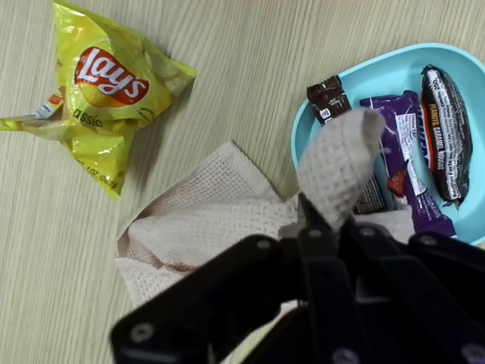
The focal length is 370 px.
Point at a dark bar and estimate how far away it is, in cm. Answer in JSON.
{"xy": [447, 136], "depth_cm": 32.8}
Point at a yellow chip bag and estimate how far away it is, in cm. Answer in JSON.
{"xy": [98, 101], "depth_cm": 30.3}
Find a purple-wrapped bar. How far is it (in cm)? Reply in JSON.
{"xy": [396, 136], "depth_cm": 32.6}
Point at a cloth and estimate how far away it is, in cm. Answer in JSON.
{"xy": [341, 162], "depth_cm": 14.8}
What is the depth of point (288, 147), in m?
0.366
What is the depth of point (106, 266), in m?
0.388
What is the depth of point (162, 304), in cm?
9.5
